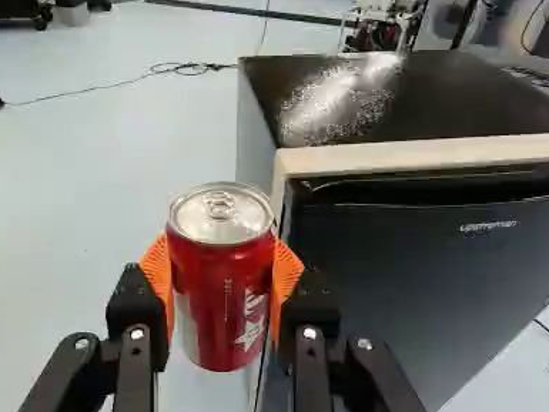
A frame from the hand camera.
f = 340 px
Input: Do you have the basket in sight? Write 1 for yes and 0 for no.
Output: 0
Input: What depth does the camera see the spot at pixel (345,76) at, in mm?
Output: 605mm
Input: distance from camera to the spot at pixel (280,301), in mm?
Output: 151mm
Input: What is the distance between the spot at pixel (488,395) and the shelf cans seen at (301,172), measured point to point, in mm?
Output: No shelf cans in view
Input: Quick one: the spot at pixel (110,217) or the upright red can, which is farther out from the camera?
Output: The spot at pixel (110,217)
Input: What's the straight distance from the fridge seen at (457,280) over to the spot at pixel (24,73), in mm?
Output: 3162mm
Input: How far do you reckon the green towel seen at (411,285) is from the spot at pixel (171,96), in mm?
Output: Not in the image
